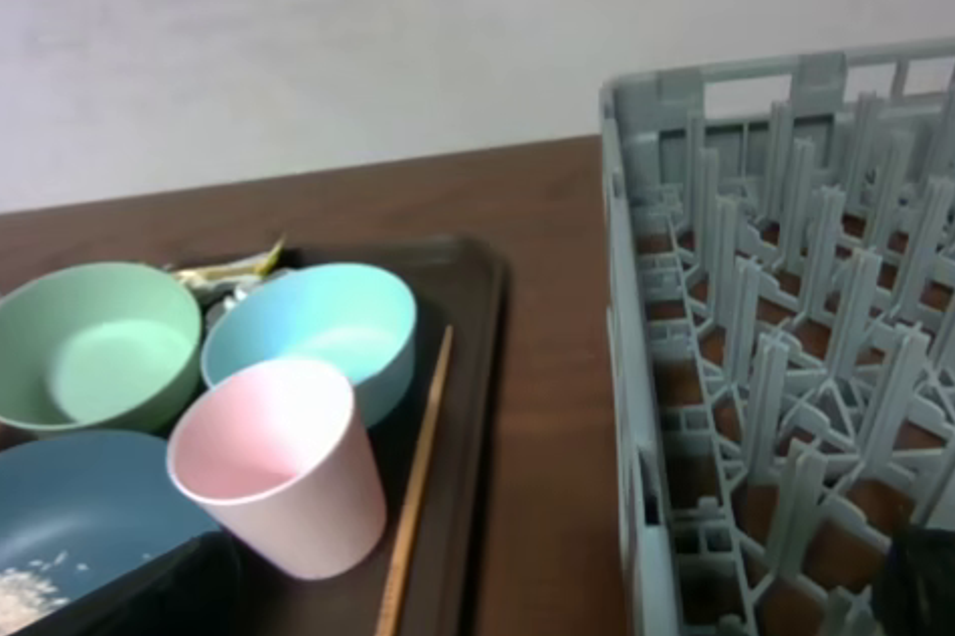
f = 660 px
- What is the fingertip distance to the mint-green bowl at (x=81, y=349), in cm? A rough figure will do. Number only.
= 44
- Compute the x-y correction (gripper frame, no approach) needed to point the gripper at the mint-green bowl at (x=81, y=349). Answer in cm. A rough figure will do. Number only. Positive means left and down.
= [30, 10]
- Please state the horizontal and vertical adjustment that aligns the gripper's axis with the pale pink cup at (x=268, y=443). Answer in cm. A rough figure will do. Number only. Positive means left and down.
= [13, 10]
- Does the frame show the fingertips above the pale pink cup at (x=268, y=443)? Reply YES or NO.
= NO
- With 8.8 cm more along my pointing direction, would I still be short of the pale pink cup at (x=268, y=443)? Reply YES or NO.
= YES
